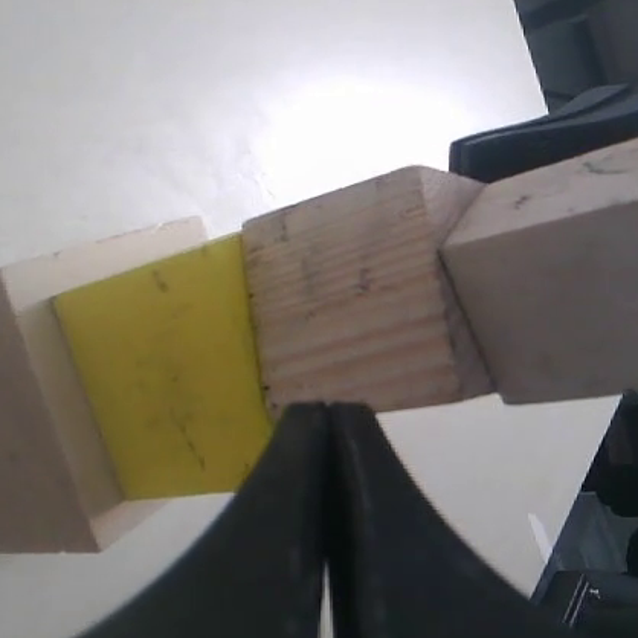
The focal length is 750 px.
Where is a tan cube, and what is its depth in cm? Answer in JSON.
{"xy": [571, 258], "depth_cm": 13.7}
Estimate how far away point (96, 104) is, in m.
0.336
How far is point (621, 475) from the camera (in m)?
1.695
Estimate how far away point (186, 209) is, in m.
0.366
